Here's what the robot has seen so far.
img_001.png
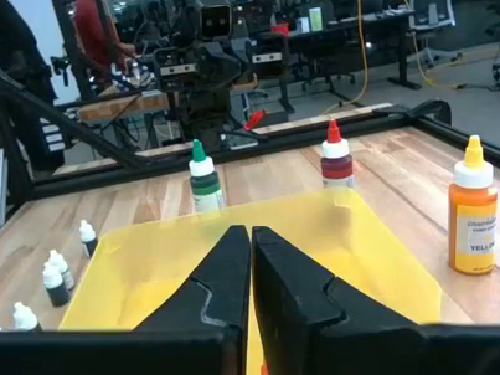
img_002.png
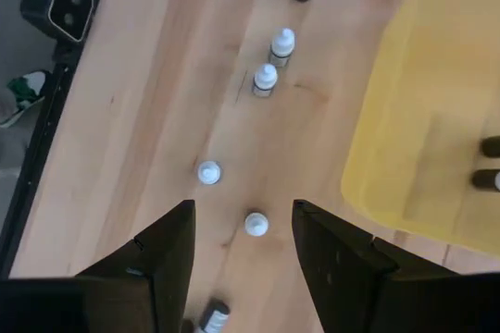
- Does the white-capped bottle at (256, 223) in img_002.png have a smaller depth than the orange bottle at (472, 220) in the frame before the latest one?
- Yes
